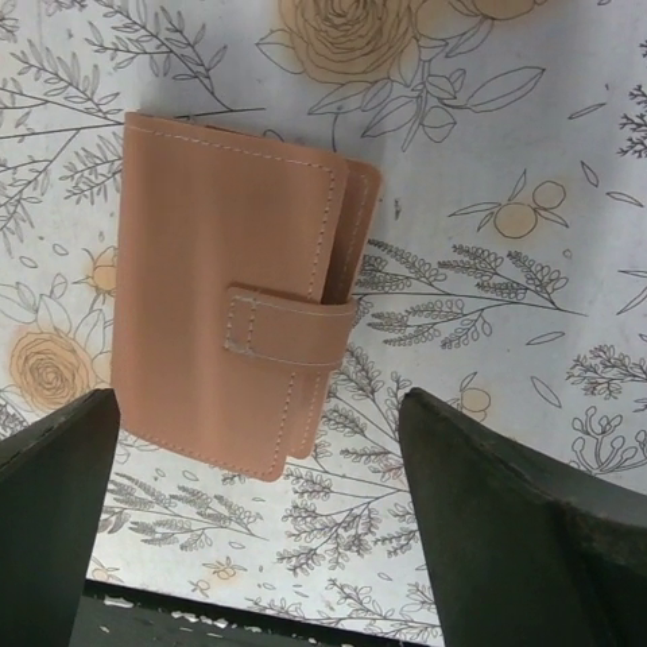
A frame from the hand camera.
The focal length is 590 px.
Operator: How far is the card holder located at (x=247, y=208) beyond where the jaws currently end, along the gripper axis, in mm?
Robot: 47 mm.
